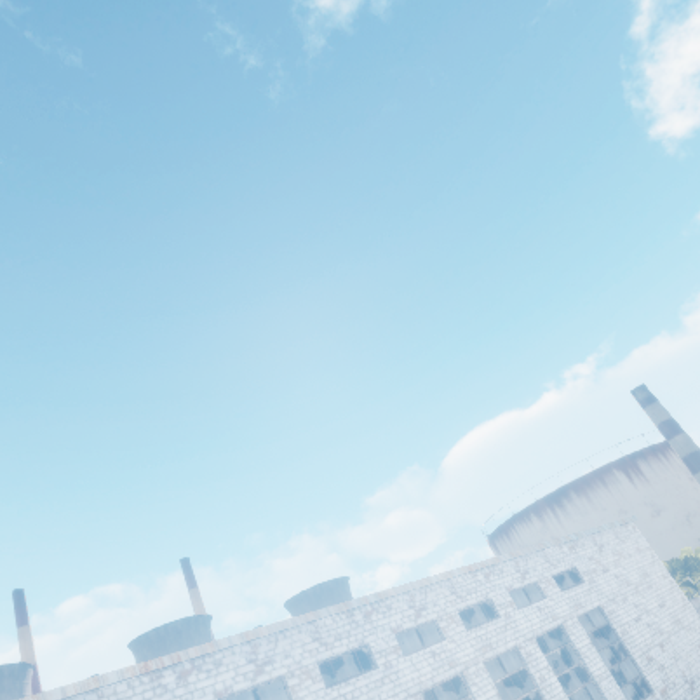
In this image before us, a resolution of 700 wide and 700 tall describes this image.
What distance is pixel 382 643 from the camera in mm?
23083

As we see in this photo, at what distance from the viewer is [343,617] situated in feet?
75.2

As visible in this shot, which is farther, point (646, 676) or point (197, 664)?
point (646, 676)

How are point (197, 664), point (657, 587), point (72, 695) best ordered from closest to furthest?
point (72, 695), point (197, 664), point (657, 587)

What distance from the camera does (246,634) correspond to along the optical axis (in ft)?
64.6

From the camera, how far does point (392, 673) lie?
22332 mm

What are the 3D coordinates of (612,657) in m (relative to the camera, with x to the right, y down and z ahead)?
(15.95, 19.40, 33.44)

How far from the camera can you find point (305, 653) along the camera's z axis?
68.0 ft

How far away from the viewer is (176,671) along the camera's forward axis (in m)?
17.6

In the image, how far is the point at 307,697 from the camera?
1953 centimetres

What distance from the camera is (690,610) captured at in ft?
127

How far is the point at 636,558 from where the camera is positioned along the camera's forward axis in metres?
39.5

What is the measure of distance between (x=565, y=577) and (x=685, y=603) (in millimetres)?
10014

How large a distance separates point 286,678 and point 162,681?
4.88 meters

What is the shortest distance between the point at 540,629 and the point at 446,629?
685cm

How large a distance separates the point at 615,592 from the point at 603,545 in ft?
11.7

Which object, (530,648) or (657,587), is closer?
(530,648)

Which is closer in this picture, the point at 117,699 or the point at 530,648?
the point at 117,699

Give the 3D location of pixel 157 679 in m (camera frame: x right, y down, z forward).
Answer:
(-6.62, 11.55, 17.05)

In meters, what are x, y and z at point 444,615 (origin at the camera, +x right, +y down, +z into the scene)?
(4.57, 13.40, 26.17)

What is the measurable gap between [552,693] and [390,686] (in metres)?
10.0

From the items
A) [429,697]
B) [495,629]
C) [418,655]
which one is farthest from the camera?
[429,697]

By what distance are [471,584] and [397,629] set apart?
621cm
